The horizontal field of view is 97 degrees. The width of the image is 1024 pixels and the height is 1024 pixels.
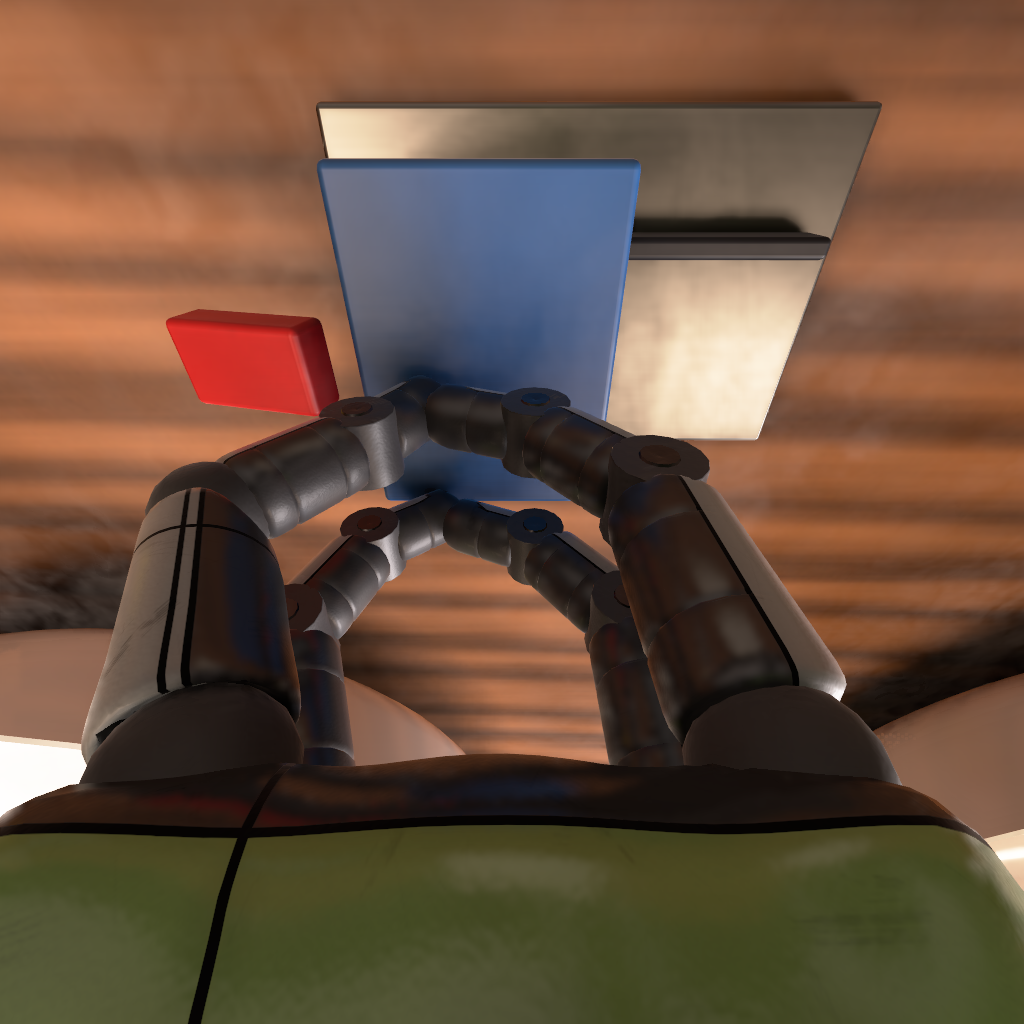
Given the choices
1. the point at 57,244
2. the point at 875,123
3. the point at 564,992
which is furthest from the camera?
the point at 57,244

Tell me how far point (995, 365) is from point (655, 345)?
0.525 ft

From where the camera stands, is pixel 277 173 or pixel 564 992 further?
pixel 277 173

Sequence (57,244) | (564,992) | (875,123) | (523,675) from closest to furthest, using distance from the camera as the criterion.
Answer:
(564,992)
(875,123)
(57,244)
(523,675)

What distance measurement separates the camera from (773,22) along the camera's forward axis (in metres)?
0.139

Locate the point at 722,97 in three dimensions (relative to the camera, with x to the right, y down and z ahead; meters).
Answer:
(0.070, -0.137, 0.149)

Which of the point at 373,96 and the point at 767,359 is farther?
the point at 767,359

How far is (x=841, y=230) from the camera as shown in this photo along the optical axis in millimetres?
172

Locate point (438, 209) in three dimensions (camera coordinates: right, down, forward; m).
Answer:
(-0.016, -0.067, 0.100)

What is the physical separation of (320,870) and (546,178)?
11.8cm

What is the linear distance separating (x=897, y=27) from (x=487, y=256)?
0.518 feet

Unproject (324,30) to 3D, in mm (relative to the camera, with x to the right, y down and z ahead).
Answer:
(-58, -150, 140)

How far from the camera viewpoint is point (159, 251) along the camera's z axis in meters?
0.177

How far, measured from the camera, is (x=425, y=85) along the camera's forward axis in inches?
5.80

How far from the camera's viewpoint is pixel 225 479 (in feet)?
0.251

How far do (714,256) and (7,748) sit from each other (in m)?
0.602

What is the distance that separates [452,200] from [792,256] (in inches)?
4.82

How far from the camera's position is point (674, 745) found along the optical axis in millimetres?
76

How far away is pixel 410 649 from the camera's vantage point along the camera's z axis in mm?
333

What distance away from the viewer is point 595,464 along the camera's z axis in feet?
0.278

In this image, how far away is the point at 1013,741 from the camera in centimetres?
25.4

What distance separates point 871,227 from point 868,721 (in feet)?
1.339

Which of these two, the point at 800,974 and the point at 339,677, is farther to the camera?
the point at 339,677
